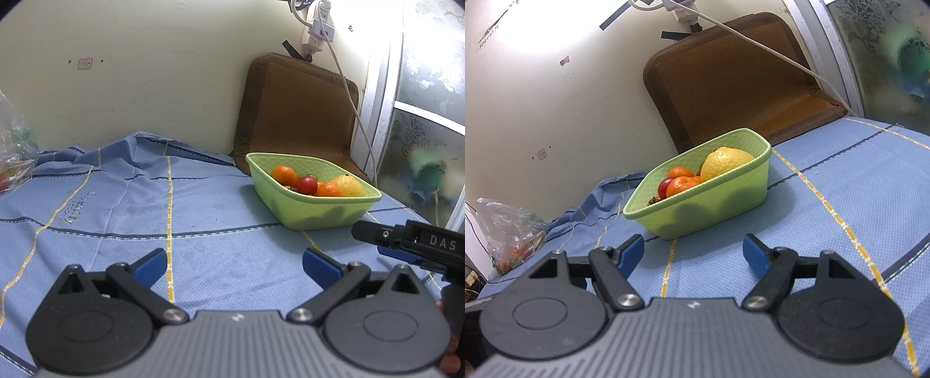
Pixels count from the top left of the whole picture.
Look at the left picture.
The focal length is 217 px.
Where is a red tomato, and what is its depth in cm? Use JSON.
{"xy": [306, 185], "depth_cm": 25.7}
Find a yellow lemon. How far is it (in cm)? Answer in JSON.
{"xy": [350, 186], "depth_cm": 26.0}
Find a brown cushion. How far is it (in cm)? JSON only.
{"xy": [296, 113], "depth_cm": 47.9}
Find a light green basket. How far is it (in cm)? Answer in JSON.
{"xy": [308, 215], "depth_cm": 23.3}
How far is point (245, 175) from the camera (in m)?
0.413
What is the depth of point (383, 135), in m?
0.540
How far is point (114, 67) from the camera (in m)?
0.318
